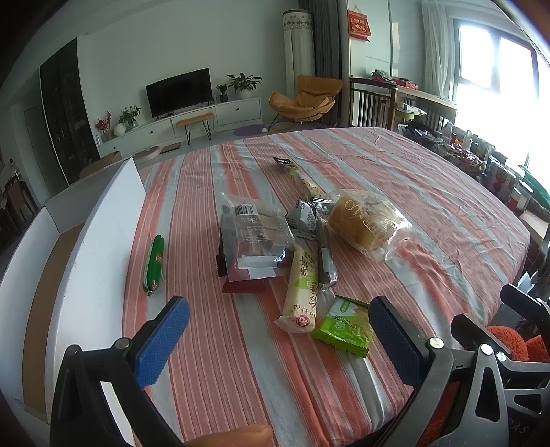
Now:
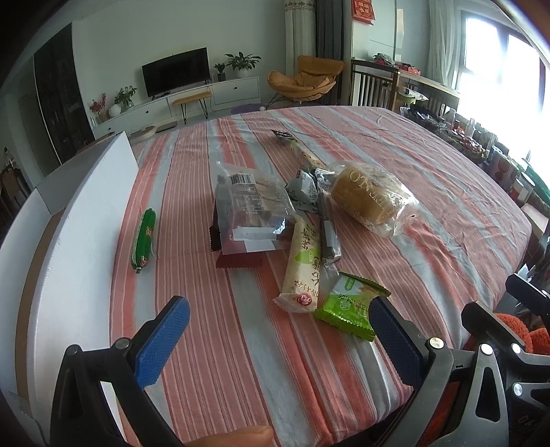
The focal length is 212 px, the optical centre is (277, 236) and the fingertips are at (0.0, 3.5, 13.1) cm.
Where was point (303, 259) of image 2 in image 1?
[301, 285]
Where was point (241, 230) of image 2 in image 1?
[245, 259]
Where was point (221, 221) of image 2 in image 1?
[226, 250]
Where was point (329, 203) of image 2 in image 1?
[326, 230]
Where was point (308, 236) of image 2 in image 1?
[306, 263]
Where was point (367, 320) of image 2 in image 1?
[360, 338]
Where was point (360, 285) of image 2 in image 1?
[355, 306]
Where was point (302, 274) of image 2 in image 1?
[301, 299]
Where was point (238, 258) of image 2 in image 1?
[243, 285]
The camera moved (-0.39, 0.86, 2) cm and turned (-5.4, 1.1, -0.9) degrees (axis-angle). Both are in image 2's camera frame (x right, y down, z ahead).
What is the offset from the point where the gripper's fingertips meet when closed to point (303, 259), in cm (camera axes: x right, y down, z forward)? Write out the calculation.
Same point in image 1: (301, 285)
Lens distortion: small
With the camera's turn undone = (301, 285) rotated by (5.4, -1.1, 0.9) degrees = (296, 265)
Shift in x = 296 - 303 = -7 px, too small to triangulate
Estimated depth ≈ 18.4 cm
Right of the camera = (x - centre x) · depth / focal length = (303 - 277) · 18.4 / 212 = 2.3 cm
Down from the camera = (y - centre y) · depth / focal length = (259 - 236) · 18.4 / 212 = 2.0 cm
From the fingertips = (right, down, depth) - fingertips = (2.3, 2.0, 18.4) - (0.0, 3.5, 13.1) = (2.3, -1.5, 5.3) cm
If I closed now, would that point be between the fingertips? no
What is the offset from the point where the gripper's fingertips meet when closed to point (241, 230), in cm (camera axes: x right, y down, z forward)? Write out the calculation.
Same point in image 1: (245, 259)
Lens distortion: small
With the camera's turn undone = (245, 259) rotated by (5.4, -1.1, 0.9) degrees = (241, 238)
Shift in y = 238 - 230 = 8 px, too small to triangulate
Estimated depth ≈ 19.5 cm
Right of the camera = (x - centre x) · depth / focal length = (241 - 277) · 19.5 / 212 = -3.3 cm
Down from the camera = (y - centre y) · depth / focal length = (230 - 236) · 19.5 / 212 = -0.6 cm
From the fingertips = (right, down, depth) - fingertips = (-3.3, -0.6, 19.5) - (0.0, 3.5, 13.1) = (-3.3, -4.1, 6.4) cm
If I closed now, would that point be between the fingertips? no
